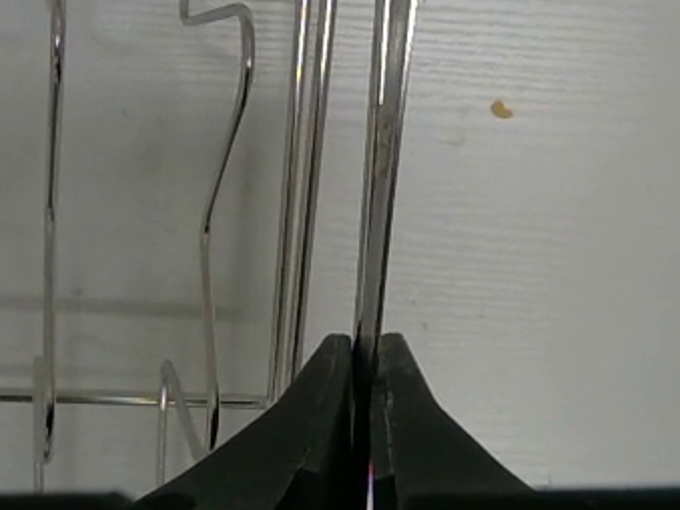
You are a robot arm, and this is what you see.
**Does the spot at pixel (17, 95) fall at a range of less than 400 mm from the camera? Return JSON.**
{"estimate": true}

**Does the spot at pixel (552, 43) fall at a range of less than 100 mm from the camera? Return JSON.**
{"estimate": false}

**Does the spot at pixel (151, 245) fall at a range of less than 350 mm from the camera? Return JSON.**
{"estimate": true}

